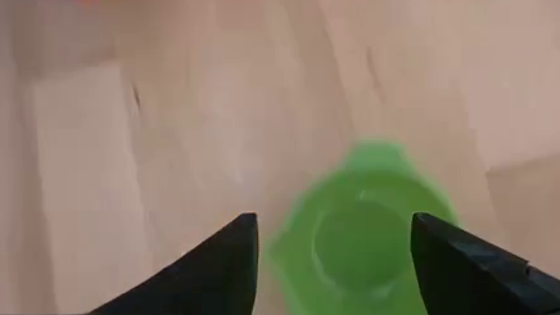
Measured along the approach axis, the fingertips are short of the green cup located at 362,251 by 3 centimeters.
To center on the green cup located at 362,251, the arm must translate right.
